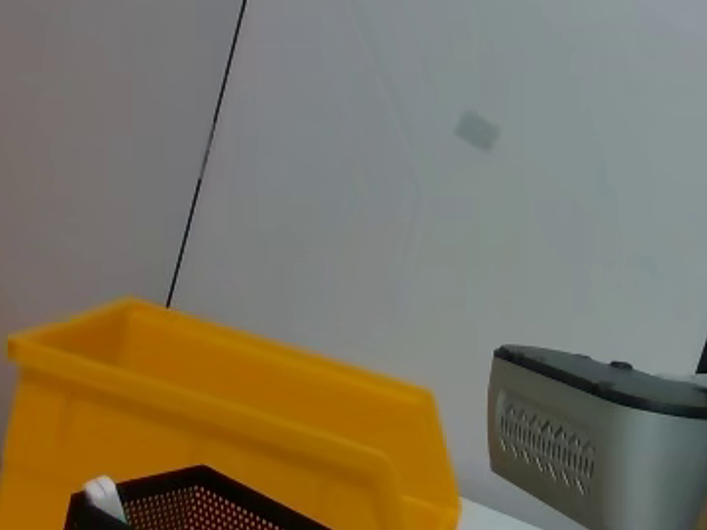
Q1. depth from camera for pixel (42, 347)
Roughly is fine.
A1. 55 cm

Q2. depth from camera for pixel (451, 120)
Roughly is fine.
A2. 87 cm

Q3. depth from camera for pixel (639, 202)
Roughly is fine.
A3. 84 cm

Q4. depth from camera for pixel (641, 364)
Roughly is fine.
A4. 85 cm

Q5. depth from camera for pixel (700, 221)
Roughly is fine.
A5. 83 cm

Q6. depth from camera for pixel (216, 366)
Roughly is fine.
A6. 66 cm

